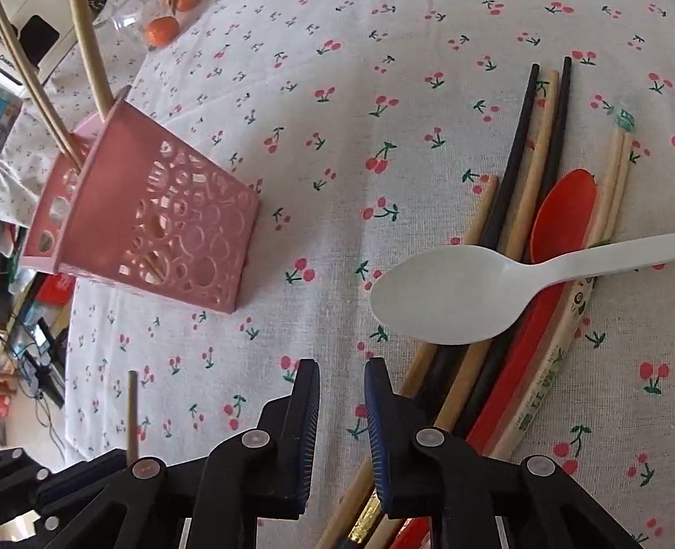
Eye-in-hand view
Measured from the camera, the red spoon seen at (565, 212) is 4 in away.
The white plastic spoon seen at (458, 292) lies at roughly 5 in from the camera.
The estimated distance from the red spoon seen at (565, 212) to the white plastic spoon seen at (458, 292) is 2 in.
